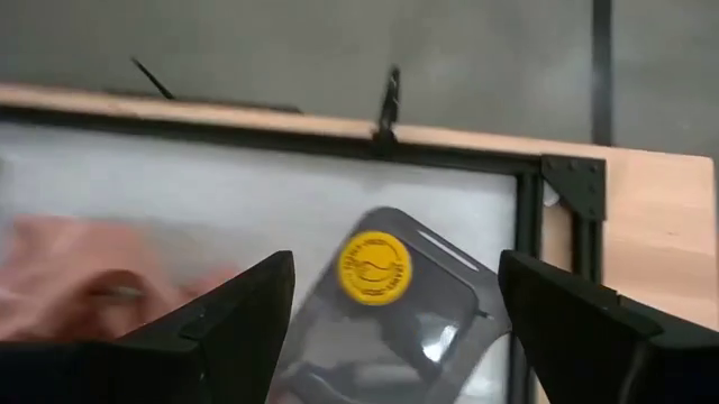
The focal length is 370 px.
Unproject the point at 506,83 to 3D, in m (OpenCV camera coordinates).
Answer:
(0.507, -0.439, 1.330)

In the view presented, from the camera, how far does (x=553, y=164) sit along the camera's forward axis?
0.35 metres

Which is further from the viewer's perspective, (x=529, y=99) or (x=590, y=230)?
(x=529, y=99)

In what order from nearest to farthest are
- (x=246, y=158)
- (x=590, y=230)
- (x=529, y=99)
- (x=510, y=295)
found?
(x=510, y=295), (x=590, y=230), (x=246, y=158), (x=529, y=99)

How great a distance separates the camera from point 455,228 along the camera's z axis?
0.36 m

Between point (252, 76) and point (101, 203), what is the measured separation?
110.4 cm

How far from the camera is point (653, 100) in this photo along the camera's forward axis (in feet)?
4.24

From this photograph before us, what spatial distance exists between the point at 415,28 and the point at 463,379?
135.5cm

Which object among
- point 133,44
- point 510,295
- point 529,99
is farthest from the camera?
point 133,44

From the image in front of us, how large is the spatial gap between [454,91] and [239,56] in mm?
826

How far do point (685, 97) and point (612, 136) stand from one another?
1.019ft

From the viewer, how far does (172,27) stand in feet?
4.72

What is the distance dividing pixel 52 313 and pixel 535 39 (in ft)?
5.15

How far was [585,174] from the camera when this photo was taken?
0.34 m

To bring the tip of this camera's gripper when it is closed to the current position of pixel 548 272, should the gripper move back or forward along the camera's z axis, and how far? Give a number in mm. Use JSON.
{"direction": "back", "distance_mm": 21}

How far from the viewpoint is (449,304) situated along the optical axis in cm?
34.8

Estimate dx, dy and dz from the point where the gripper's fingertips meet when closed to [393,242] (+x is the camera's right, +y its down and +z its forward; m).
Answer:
(0.007, 0.009, 0.141)

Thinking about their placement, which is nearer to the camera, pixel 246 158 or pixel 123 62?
pixel 246 158

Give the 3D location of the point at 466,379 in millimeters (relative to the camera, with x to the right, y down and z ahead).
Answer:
(91, 162, 332)

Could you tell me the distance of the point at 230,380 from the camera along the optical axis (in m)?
0.07

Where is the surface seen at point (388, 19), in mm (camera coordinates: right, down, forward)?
(79, -714, 1408)

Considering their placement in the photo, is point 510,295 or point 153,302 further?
point 153,302

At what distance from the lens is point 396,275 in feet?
0.80

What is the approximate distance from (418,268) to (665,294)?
0.23 m

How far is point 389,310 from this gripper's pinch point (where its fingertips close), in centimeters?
25.5

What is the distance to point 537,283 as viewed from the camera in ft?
0.28

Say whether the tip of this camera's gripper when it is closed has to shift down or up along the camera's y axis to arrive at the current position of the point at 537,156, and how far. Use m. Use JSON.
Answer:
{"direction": "up", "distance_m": 0.064}
